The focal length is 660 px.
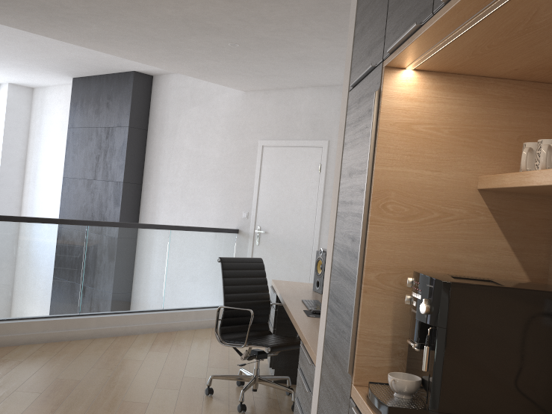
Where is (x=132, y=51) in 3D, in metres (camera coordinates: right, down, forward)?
(-1.33, -1.44, 6.08)

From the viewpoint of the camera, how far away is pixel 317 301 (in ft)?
15.4

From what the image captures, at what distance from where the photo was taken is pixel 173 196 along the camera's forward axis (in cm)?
841

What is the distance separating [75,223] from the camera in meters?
5.99

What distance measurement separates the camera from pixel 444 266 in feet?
7.09

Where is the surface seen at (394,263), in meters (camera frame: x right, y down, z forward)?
(0.38, 0.18, 2.15)

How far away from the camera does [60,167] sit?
33.6 feet

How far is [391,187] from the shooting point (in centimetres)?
215

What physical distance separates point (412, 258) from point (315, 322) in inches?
71.2

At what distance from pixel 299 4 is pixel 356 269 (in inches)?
98.0

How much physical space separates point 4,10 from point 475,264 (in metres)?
4.28

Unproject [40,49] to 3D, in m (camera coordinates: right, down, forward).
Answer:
(-2.82, -1.89, 7.78)

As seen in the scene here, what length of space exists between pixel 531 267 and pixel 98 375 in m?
3.66

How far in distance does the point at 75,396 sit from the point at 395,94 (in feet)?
10.7

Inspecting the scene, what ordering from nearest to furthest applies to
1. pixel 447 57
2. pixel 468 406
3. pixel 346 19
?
1. pixel 468 406
2. pixel 447 57
3. pixel 346 19

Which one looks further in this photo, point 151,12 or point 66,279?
point 66,279

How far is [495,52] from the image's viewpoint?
1.86 m

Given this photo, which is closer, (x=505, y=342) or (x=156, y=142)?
(x=505, y=342)

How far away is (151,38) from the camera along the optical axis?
5491mm

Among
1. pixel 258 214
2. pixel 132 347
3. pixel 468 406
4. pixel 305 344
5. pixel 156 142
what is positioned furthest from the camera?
pixel 156 142

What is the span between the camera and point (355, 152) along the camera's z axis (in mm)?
2480

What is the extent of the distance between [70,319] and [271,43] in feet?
9.95

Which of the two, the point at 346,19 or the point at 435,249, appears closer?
the point at 435,249
